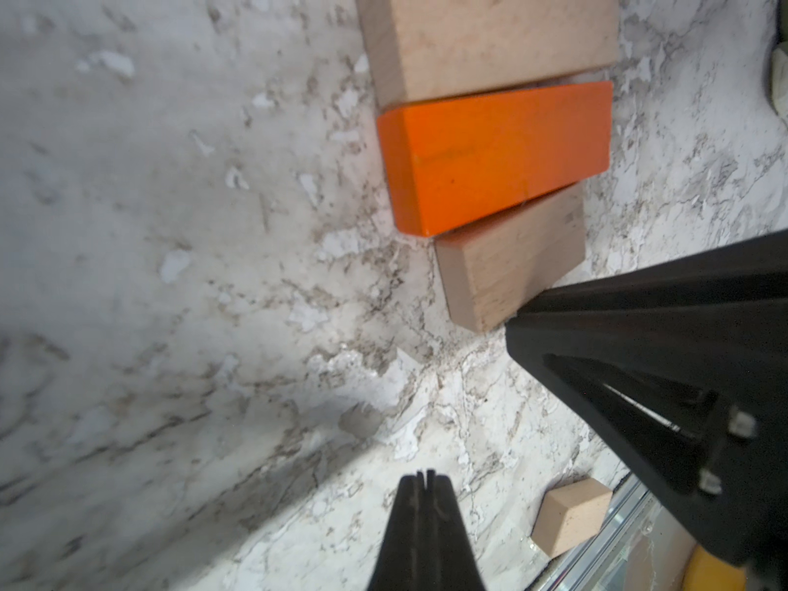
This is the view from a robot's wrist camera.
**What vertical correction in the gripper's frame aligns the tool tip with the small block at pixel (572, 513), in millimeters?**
down by 93 millimeters

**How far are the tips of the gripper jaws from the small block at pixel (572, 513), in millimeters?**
136 millimeters

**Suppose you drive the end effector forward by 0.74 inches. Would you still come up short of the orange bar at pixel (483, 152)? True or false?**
true

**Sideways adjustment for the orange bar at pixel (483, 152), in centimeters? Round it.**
right by 2 centimeters

